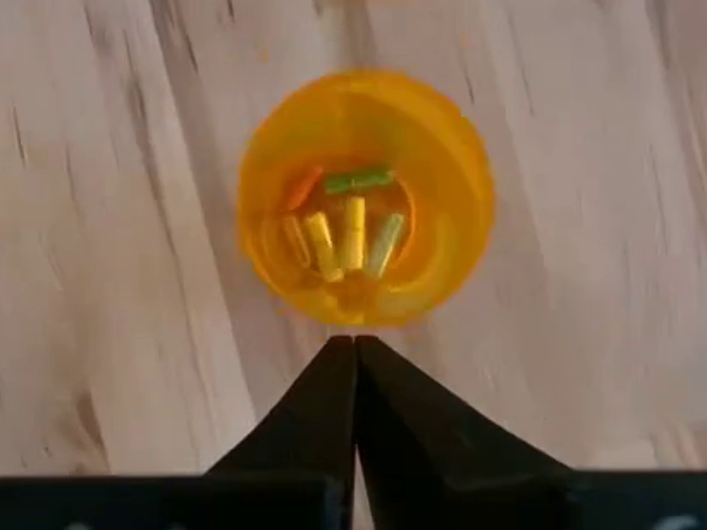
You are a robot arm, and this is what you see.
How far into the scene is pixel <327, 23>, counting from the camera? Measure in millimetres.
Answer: I'd say 147 millimetres.
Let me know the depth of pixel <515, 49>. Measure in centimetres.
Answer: Roughly 14.9 centimetres.
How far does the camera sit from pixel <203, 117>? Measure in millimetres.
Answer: Somewhere near 146 millimetres.
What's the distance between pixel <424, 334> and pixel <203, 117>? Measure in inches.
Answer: About 3.2 inches, straight-line.
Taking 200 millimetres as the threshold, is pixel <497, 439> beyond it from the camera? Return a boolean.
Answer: false
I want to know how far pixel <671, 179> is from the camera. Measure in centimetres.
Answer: It's 15.2 centimetres away.
